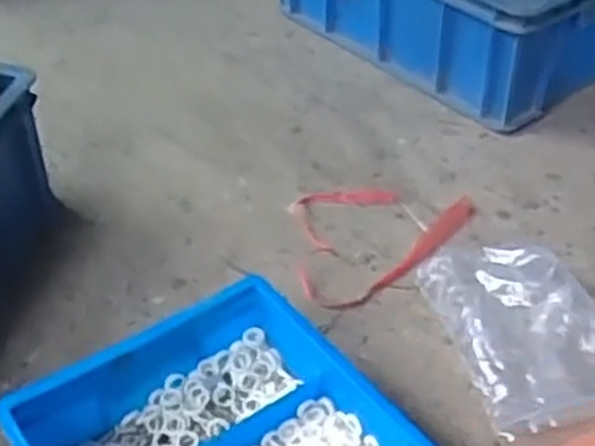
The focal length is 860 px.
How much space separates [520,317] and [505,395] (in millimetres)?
87

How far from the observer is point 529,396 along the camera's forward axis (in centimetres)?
59.8

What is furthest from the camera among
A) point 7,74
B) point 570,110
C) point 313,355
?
point 570,110

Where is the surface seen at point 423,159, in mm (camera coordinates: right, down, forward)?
(130, -66, 887)

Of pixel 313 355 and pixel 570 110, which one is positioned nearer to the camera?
pixel 313 355

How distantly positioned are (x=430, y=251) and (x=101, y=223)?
0.303 metres

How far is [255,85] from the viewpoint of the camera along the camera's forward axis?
1018 mm

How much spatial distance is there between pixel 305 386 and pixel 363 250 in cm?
20.7

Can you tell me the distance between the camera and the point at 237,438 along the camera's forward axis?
0.576 meters

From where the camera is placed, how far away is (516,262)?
0.700 meters

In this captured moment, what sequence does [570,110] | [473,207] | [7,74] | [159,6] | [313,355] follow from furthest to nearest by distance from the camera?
1. [159,6]
2. [570,110]
3. [473,207]
4. [7,74]
5. [313,355]

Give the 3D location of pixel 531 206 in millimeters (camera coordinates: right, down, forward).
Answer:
(227, -16, 826)

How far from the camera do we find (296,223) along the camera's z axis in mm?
812

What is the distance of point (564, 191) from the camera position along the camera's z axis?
844 millimetres

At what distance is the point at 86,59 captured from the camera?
1068 millimetres

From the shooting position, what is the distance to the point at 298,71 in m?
1.038

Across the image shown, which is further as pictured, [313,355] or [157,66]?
[157,66]

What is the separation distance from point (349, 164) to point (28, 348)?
0.361m

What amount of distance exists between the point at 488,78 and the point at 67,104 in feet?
1.524

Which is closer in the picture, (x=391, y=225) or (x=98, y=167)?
(x=391, y=225)

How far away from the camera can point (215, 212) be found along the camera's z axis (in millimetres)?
829

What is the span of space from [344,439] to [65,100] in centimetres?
59.2

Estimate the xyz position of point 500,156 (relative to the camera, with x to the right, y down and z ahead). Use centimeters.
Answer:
(21.2, -7.0, 89.4)
